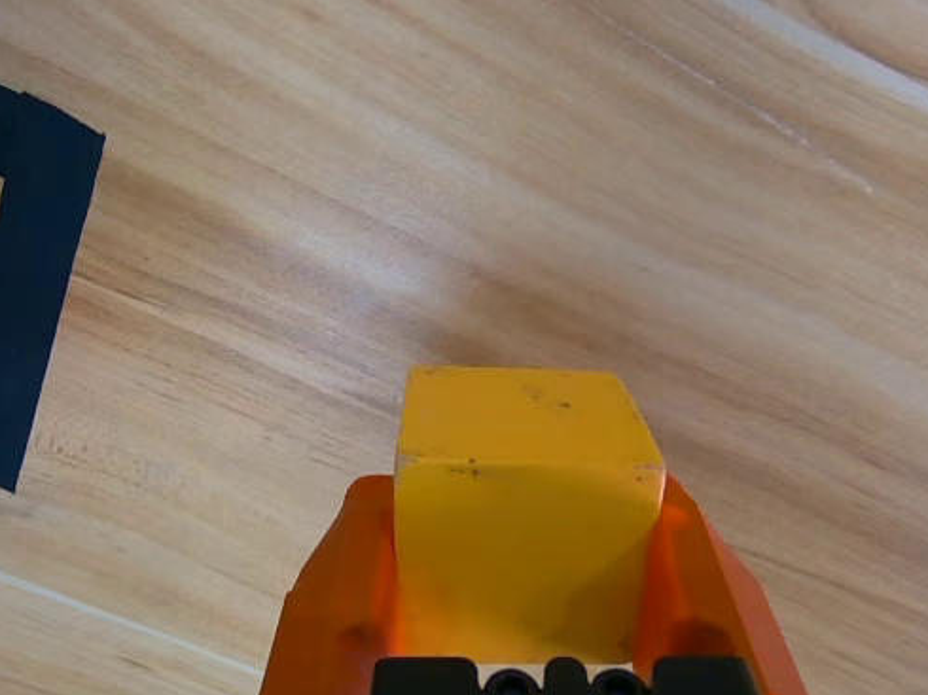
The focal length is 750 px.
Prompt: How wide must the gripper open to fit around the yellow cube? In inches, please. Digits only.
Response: 1.6

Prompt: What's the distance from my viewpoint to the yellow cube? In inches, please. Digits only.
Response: 4.5

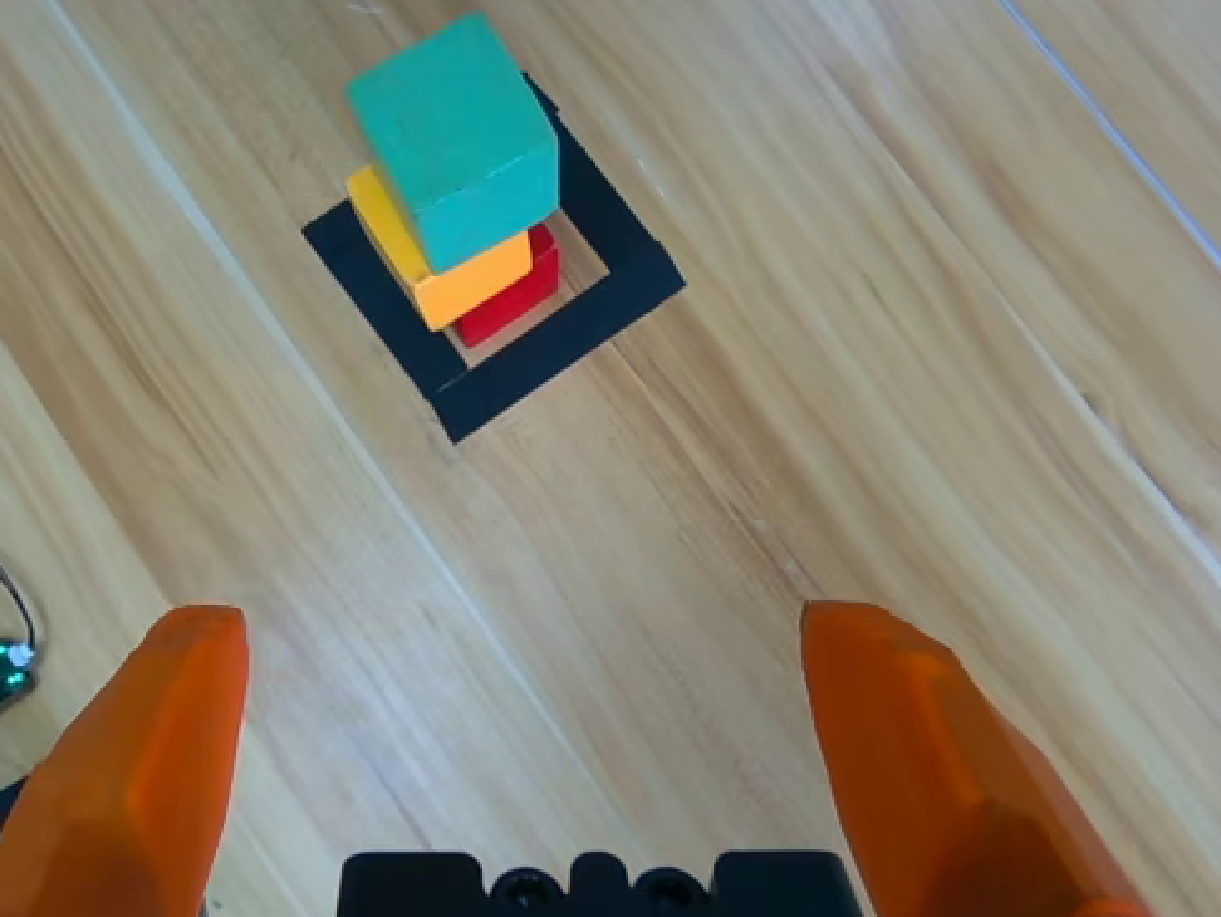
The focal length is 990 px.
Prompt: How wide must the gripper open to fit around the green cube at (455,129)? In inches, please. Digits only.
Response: 1.6

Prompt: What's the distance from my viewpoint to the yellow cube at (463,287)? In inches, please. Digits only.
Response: 11.8

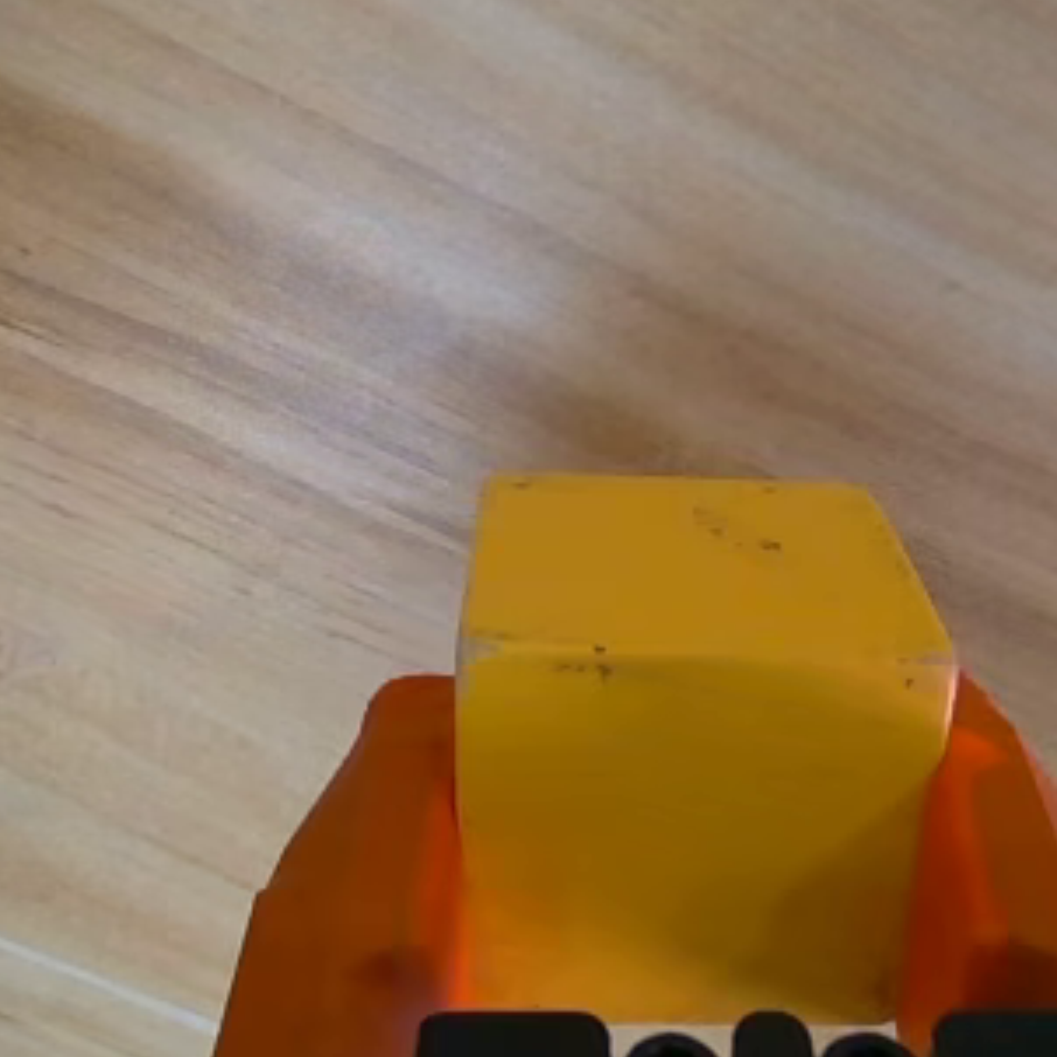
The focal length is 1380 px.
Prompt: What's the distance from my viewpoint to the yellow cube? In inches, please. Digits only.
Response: 4.5

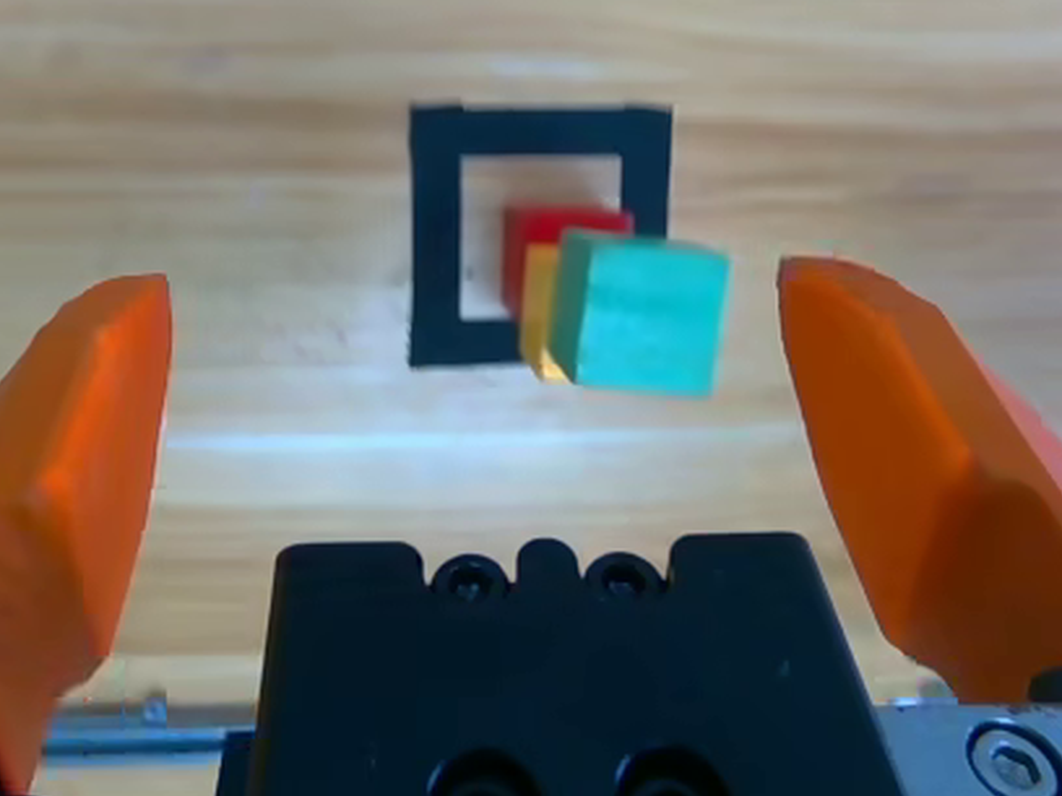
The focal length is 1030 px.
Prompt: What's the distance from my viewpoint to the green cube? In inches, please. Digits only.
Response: 12.8

